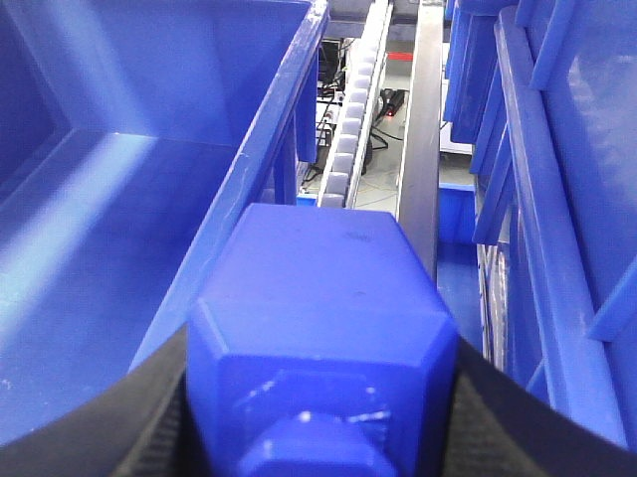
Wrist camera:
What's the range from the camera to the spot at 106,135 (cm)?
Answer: 58.5 centimeters
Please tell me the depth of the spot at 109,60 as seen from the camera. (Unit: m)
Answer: 0.521 meters
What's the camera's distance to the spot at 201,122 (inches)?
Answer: 21.9 inches
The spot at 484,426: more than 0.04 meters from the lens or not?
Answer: yes
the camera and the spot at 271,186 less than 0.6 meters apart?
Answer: yes
